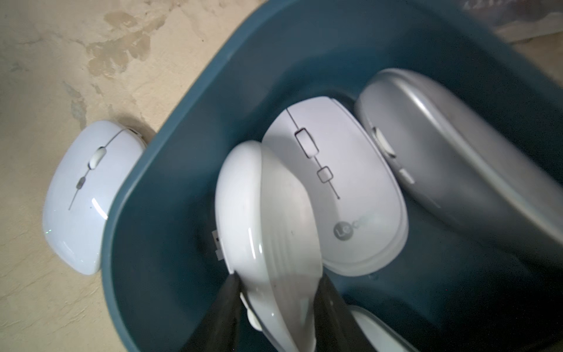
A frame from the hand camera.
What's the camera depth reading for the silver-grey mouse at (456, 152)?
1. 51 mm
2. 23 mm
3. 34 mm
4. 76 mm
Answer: 4.
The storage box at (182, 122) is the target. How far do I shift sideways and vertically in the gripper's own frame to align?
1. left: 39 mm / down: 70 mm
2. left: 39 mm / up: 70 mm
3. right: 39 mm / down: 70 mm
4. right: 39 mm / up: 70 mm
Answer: 2.
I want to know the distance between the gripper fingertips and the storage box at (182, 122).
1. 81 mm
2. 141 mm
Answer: 1.
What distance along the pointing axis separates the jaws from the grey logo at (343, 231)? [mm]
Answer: 19 mm
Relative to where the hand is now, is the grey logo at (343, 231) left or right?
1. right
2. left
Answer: 1.
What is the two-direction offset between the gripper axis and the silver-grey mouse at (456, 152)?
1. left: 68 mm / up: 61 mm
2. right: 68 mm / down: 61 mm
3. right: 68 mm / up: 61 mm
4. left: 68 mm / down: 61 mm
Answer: 3.
